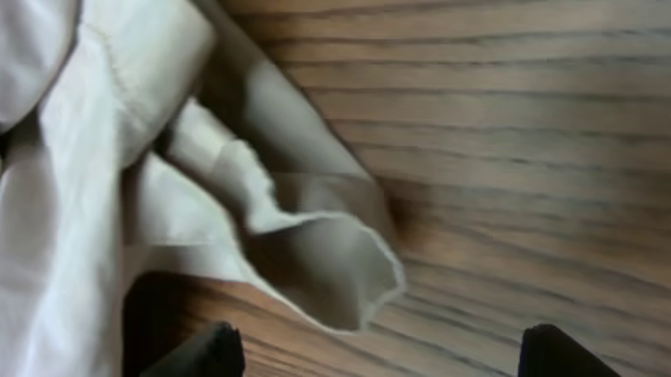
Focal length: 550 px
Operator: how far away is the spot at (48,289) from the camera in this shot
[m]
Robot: Estimated at 0.152 meters.
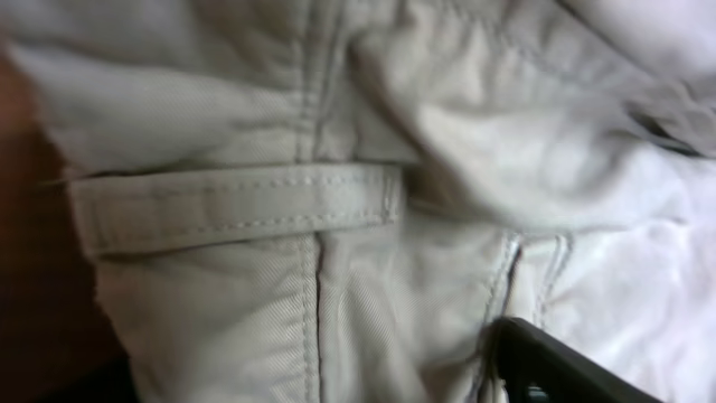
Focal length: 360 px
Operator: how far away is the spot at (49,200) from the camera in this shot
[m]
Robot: Estimated at 0.085 meters.
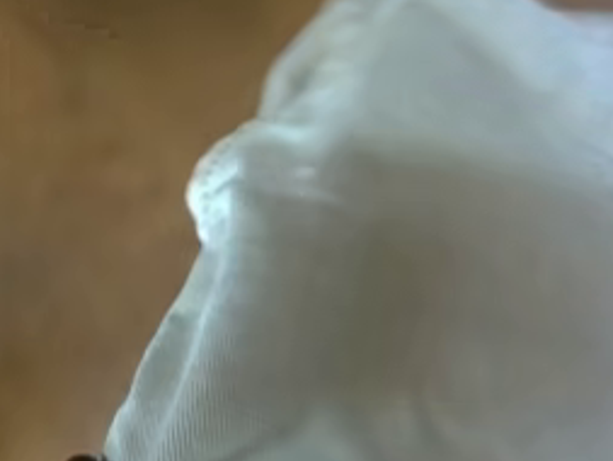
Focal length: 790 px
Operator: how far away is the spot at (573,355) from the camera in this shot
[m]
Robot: Estimated at 0.290 meters.
